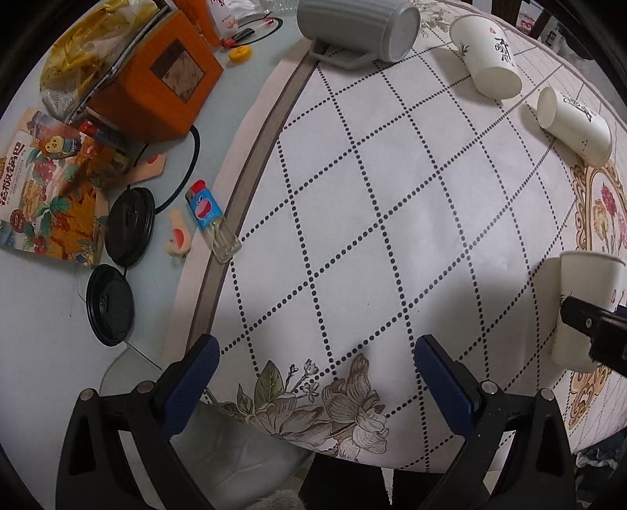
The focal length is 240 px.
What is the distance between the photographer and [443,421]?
0.138 m

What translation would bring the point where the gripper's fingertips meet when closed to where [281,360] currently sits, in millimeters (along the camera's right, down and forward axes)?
(-25, 34, 35)

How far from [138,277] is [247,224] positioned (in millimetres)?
143

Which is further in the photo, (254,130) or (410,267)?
(254,130)

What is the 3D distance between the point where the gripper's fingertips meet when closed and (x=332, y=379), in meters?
0.054

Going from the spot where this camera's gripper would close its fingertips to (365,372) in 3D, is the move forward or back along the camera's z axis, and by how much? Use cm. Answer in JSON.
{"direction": "forward", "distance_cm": 2.4}

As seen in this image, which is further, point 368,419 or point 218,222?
point 218,222

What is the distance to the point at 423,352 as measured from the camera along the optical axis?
99mm

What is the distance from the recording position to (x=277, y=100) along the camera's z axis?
0.189m

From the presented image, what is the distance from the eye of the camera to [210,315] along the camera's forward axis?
17.9cm

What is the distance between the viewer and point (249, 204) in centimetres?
18.5

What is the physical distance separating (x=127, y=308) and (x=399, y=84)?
354mm

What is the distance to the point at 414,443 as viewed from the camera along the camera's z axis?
0.458 feet

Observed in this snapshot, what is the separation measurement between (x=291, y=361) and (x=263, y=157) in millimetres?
163

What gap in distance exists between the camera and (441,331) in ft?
0.485

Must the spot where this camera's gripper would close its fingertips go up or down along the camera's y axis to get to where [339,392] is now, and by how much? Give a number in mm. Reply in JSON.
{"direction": "down", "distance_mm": 56}

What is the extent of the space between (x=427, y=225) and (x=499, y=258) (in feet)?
0.215

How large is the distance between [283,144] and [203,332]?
17.0 centimetres

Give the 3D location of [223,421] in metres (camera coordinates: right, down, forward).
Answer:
(-0.162, 0.275, 0.342)

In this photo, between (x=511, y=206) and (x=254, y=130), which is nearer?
(x=511, y=206)

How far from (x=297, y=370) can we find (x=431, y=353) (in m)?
0.102

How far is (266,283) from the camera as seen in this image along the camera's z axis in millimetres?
173

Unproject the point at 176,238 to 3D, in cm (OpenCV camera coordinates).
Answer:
(-12.7, -2.6, 19.5)

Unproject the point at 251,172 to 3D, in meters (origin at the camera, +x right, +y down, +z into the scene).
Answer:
(-0.053, -0.078, 0.185)

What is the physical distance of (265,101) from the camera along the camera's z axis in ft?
0.630
